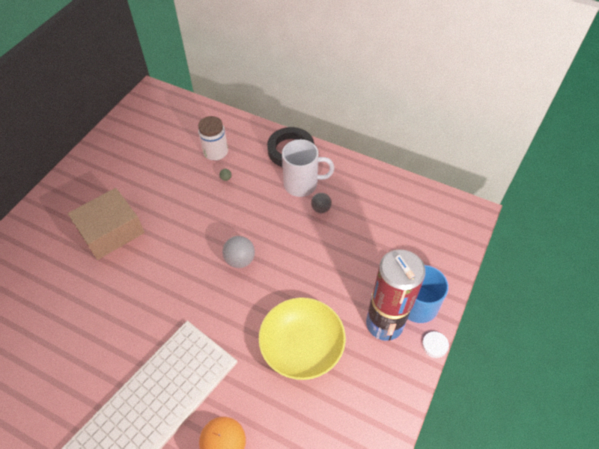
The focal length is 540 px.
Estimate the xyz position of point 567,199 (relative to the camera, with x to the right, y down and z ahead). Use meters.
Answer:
(0.983, -0.092, 1.969)

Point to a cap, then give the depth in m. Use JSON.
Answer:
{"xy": [435, 344], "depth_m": 1.008}

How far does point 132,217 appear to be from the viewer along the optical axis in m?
1.117

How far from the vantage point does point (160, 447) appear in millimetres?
911

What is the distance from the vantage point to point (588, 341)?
65.21 inches

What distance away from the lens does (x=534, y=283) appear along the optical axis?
1771 mm

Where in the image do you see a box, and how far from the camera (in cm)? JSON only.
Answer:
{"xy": [106, 223], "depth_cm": 110.8}

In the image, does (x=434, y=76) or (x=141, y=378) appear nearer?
(x=141, y=378)

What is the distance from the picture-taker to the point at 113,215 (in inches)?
44.06

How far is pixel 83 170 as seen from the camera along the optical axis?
4.170 feet

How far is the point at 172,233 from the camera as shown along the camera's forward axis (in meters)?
1.169

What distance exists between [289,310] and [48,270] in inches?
20.28

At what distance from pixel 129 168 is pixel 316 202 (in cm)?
46.1

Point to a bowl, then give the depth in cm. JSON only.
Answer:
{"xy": [302, 338], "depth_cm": 102.6}

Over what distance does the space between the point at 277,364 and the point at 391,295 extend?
0.261 meters

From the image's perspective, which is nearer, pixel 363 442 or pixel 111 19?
pixel 363 442

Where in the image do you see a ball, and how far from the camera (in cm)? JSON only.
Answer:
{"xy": [238, 251], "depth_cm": 106.9}

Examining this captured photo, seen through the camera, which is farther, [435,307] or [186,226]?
[186,226]

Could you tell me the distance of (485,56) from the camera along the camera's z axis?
1172mm

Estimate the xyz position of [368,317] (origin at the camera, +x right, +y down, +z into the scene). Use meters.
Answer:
(0.130, 0.176, 1.014)

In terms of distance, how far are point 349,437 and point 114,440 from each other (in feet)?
1.311
